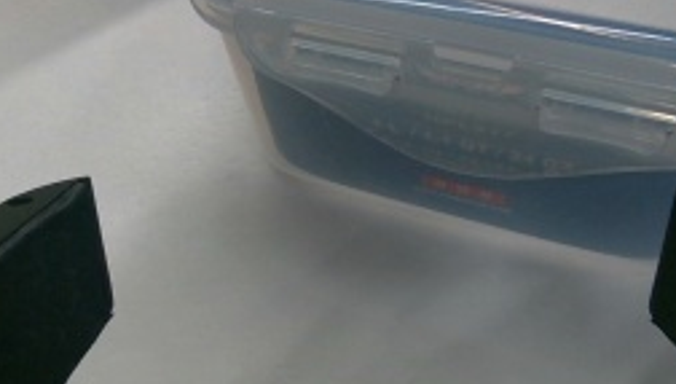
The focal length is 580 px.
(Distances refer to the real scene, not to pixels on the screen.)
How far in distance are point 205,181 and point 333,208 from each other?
37 millimetres

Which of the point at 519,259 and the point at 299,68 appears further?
the point at 519,259

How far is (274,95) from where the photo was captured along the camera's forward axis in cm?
13.8

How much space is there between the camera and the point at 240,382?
12.9 centimetres

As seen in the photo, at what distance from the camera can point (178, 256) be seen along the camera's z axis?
0.149m

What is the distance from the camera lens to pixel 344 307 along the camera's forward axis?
13.7 centimetres

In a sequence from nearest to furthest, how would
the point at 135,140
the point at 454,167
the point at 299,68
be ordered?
the point at 299,68, the point at 454,167, the point at 135,140

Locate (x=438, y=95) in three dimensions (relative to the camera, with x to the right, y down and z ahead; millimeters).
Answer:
(19, -18, 108)

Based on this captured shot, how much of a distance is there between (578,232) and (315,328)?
6.6cm

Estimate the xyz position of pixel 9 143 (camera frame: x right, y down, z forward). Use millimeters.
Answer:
(-99, -15, 177)

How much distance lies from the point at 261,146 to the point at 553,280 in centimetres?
8.5

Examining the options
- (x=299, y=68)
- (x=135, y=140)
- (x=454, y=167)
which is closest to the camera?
(x=299, y=68)

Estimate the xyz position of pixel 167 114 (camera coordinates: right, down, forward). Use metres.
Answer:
(-0.051, -0.023, 0.177)

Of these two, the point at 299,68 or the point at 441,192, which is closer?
the point at 299,68

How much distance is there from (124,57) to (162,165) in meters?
0.049

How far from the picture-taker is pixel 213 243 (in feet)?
0.494

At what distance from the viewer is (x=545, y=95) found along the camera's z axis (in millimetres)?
100

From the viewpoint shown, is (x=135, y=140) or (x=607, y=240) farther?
(x=135, y=140)

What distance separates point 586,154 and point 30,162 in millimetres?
151

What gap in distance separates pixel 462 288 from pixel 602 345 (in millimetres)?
33

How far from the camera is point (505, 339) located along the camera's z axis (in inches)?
5.10

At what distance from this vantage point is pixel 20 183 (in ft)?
0.549

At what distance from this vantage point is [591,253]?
0.140 m
